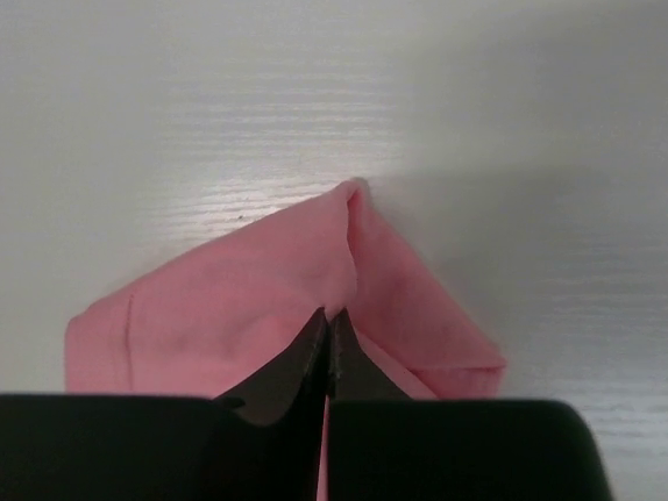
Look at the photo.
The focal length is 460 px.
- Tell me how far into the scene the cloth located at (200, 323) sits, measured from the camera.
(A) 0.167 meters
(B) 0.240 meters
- A
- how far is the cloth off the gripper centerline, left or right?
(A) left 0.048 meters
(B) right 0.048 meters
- A
